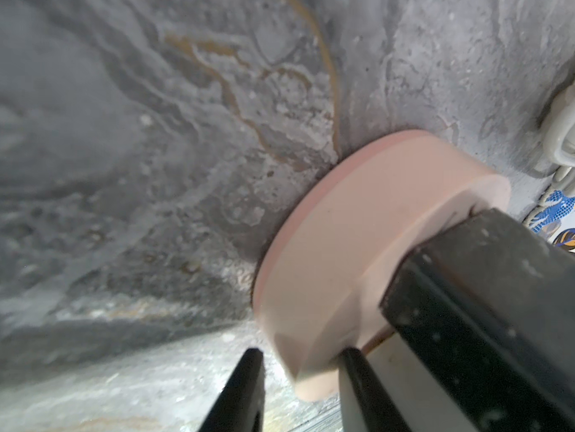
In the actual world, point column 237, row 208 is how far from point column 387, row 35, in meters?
The Euclidean distance from point column 237, row 208 to point column 387, row 35 measures 0.051 meters.
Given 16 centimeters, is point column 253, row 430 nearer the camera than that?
Yep
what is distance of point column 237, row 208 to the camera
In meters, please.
From the lens, point column 237, row 208 is about 0.067 meters away.
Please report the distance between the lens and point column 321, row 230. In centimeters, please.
The depth of point column 321, row 230 is 7.4 centimeters.
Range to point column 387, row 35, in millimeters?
From where the picture was taken, point column 387, row 35 is about 63 millimeters away.
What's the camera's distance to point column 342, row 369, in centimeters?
The camera sees point column 342, row 369 at a depth of 8.8 centimeters.
